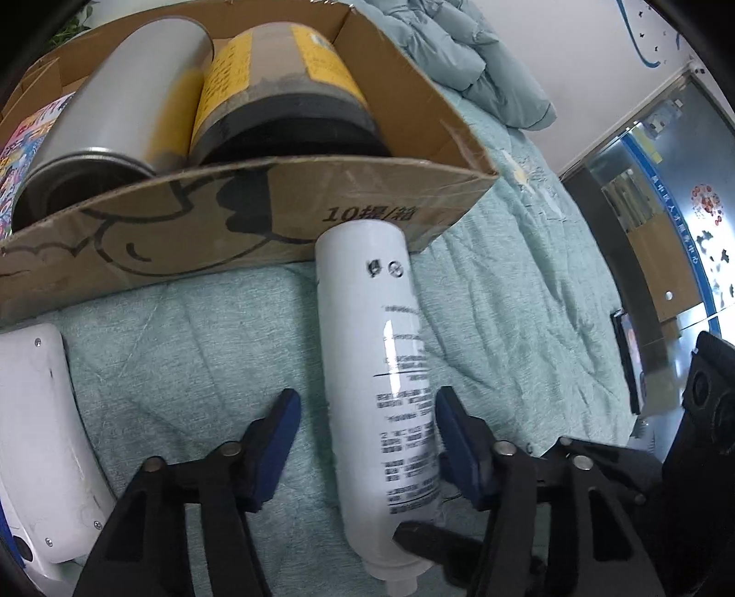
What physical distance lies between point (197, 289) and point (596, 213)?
2591mm

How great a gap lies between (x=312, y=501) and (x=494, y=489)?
8.3cm

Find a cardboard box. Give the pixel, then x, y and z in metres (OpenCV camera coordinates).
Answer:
[257, 229], at (-0.044, -0.036, 0.103)

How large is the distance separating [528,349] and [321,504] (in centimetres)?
17.6

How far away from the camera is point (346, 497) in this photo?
98mm

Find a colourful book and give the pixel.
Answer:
(23, 137)

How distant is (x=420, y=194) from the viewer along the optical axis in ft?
0.371

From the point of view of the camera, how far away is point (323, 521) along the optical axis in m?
0.106

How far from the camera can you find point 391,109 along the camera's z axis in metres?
0.178

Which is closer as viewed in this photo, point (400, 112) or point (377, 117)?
point (400, 112)

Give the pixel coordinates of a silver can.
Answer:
(115,115)

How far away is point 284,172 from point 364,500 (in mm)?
119

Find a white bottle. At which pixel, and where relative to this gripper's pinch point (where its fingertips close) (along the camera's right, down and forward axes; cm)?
[394, 394], offset (1.0, -0.7, -2.9)

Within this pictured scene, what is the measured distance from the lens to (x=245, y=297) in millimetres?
129

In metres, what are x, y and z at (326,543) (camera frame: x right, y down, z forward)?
(-0.019, 0.106, 0.101)

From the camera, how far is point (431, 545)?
0.069 metres

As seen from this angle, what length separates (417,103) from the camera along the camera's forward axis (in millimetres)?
154

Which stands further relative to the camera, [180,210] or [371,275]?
[371,275]

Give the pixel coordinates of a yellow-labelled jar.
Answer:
[280,77]

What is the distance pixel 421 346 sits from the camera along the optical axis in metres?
0.116

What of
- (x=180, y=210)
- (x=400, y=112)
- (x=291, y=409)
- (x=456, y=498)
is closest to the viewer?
(x=180, y=210)

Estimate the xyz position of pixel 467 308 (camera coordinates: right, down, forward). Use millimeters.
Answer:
(66, -7, 181)

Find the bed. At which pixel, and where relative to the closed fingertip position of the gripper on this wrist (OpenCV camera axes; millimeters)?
(528, 321), offset (129, -33, 71)
